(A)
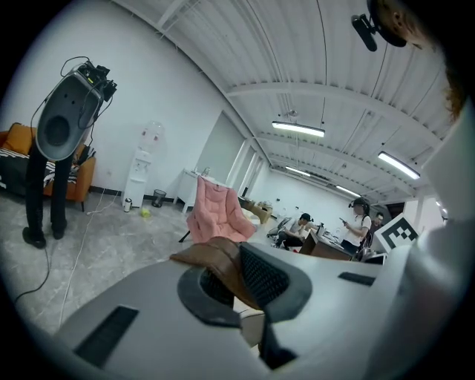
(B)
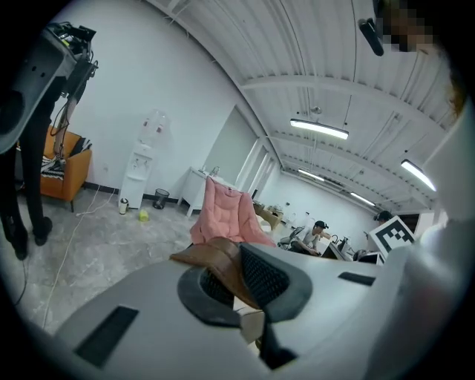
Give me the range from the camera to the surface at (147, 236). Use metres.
Around 0.93 meters
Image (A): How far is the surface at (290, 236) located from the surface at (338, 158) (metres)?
Around 2.41 meters
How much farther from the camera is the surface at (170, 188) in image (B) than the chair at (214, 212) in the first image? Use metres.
0.50 meters
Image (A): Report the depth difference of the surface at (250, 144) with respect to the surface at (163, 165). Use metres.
Around 2.06 meters
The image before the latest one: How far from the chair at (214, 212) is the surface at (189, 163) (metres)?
Around 1.43 meters
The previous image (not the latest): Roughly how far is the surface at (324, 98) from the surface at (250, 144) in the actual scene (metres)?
Around 2.78 meters
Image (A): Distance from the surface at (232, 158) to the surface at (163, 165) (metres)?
Around 2.19 meters
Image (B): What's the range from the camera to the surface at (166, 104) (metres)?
Around 1.22 meters
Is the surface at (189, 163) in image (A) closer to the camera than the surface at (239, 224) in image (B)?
No
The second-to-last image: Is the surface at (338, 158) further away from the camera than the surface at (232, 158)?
No
